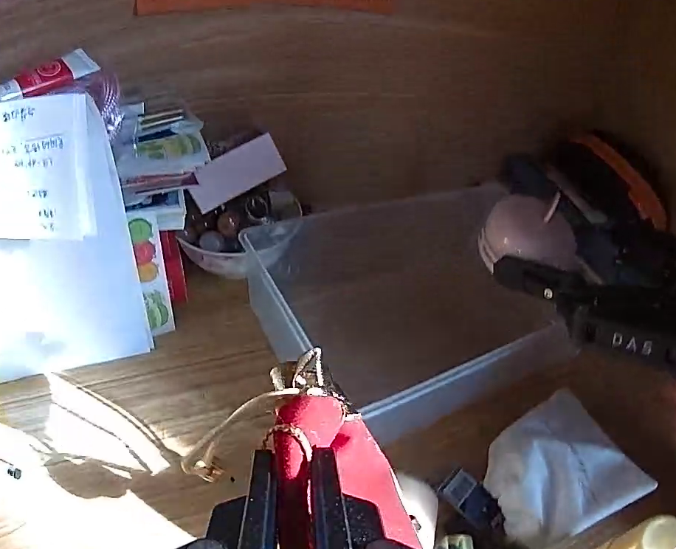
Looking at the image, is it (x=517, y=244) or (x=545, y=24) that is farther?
(x=545, y=24)

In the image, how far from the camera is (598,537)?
223 millimetres

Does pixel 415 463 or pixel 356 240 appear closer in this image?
pixel 415 463

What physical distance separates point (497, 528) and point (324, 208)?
0.31 m

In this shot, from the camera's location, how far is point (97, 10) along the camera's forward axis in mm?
229

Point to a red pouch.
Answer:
(367, 478)

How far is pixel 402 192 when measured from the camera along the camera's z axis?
1.480 feet

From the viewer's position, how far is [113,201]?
21.6 cm

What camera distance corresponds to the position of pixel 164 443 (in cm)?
23.8

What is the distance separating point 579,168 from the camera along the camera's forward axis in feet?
1.43

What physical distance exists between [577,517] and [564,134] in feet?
1.42

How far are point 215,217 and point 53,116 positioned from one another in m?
0.18

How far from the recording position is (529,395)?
305 mm

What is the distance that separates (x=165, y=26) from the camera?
267 mm

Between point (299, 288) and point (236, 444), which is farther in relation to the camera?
point (299, 288)

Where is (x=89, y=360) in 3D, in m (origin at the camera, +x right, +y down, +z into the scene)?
(-0.167, 0.053, 0.269)

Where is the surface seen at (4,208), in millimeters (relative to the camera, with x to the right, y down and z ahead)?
(-136, -34, 151)

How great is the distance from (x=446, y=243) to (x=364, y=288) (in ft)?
0.30
